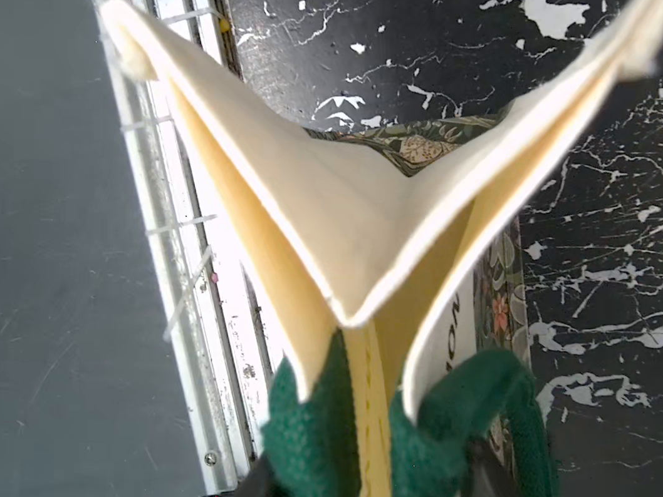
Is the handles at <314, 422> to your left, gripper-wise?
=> yep
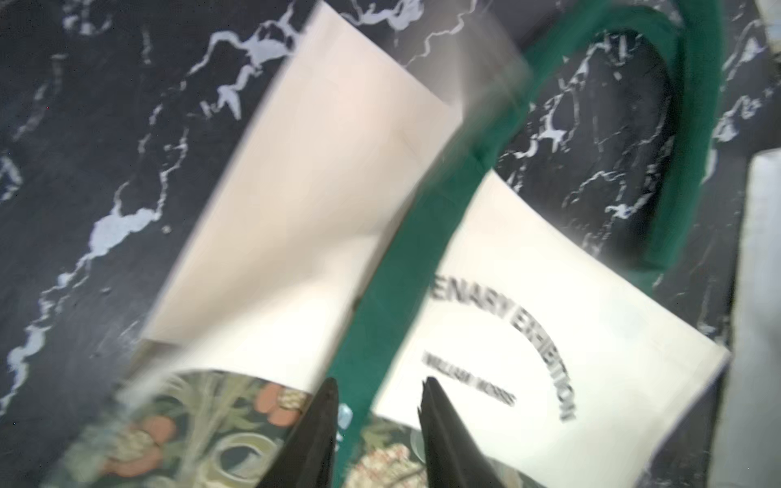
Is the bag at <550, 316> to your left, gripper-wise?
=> nope
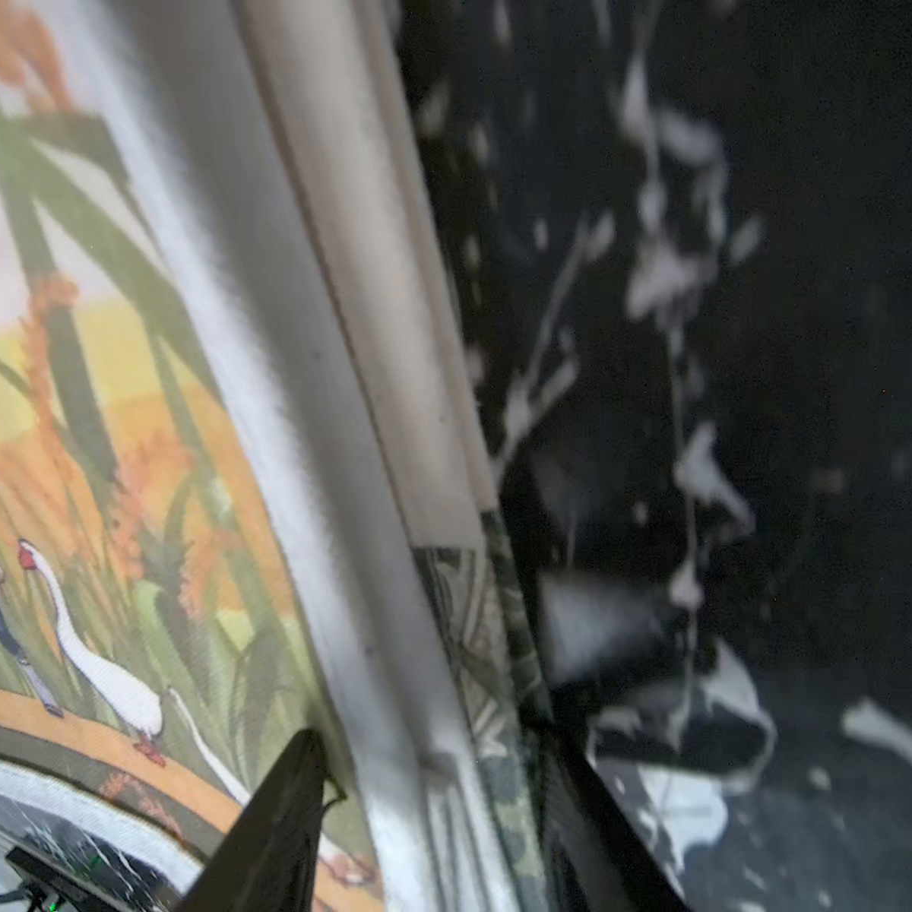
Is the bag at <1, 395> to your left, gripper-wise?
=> yep
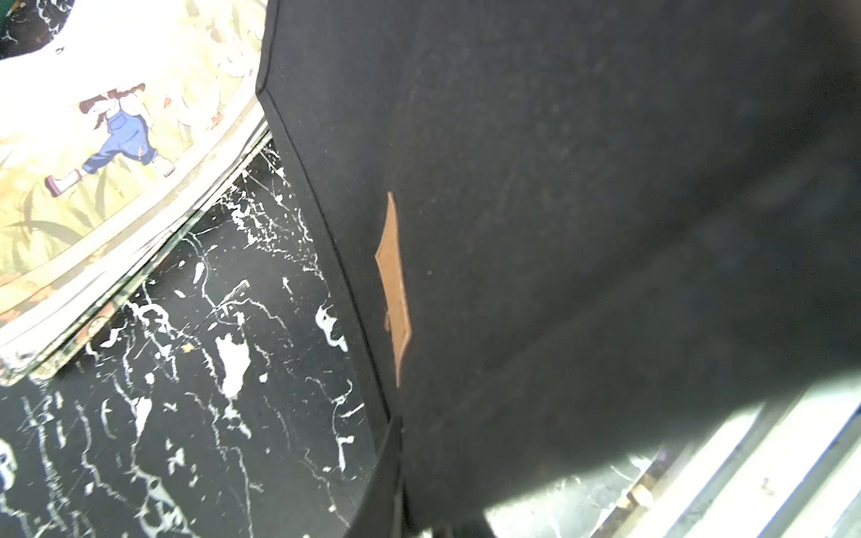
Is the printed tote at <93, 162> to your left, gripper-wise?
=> yep
